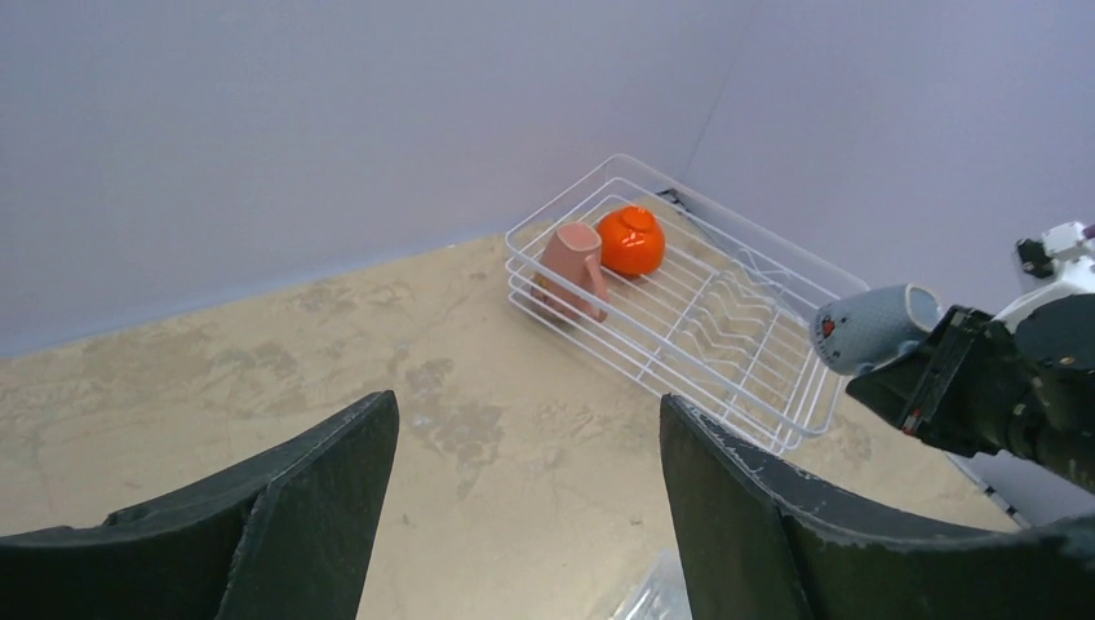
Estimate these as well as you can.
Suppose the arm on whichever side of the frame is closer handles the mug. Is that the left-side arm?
No
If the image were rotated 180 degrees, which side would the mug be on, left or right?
Left
